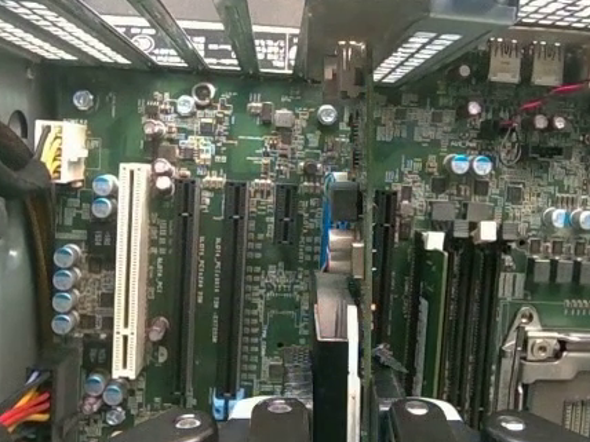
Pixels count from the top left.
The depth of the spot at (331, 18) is 5in.
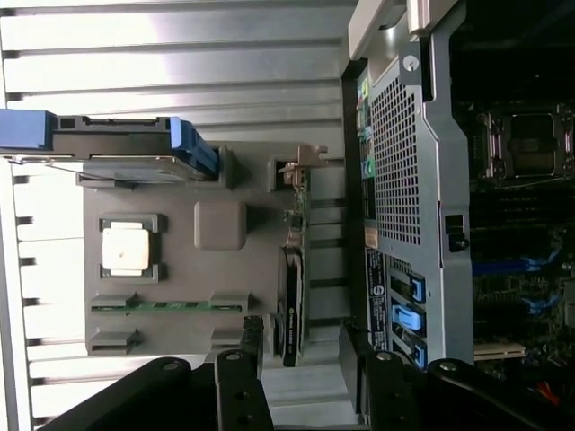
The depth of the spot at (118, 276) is 13in.
